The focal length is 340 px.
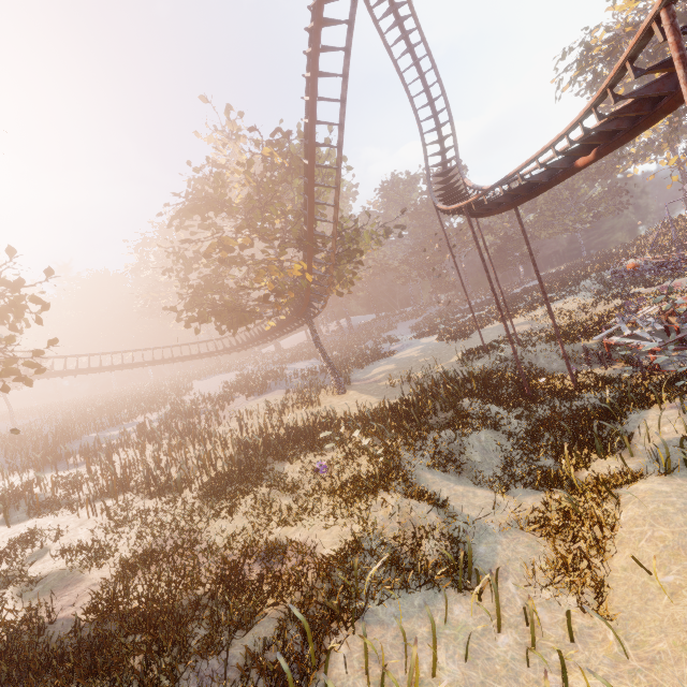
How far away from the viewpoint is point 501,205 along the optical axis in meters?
14.5

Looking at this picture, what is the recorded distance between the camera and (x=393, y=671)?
584cm

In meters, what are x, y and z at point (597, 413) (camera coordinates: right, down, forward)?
(9.71, 2.69, 13.13)

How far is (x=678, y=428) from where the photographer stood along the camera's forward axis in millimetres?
10734

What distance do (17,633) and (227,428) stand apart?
47.5 feet

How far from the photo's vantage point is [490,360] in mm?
22547

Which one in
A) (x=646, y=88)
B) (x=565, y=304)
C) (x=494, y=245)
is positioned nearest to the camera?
(x=646, y=88)

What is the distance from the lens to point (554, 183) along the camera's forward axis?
1194 cm

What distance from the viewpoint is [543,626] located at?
6.59m

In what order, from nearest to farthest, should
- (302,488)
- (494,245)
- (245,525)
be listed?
(245,525)
(302,488)
(494,245)

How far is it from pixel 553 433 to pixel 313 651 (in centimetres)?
1124

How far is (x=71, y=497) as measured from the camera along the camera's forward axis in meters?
15.1

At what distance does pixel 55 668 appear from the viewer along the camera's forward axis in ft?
21.4

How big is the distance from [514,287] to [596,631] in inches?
2279

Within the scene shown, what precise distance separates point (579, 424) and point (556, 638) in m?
8.86

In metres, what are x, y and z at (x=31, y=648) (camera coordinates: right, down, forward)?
(-6.50, 6.36, 7.16)

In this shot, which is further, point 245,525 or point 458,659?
point 245,525

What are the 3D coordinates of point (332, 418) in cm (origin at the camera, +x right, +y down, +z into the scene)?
(-66, 437, 2014)

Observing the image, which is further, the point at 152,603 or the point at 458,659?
the point at 152,603

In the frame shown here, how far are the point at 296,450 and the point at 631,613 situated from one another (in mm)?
13129

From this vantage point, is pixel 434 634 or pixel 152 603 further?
pixel 152 603

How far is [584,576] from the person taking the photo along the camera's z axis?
687 cm

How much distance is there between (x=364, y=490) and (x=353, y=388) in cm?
1707
